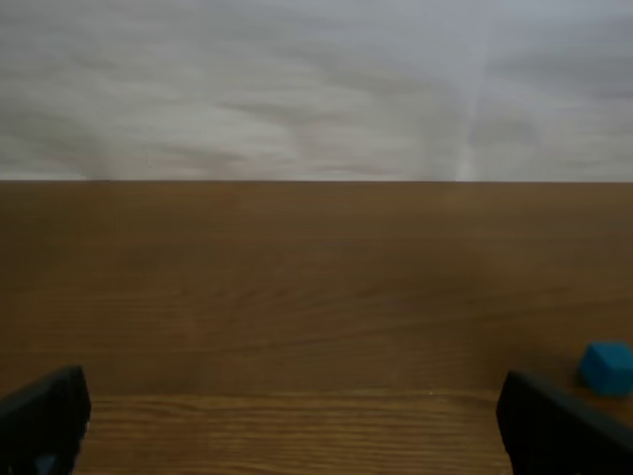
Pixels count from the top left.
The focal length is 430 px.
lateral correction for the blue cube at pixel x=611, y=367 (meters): 0.216 right
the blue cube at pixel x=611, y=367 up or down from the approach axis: down
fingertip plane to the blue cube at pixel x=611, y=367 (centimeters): 16.9
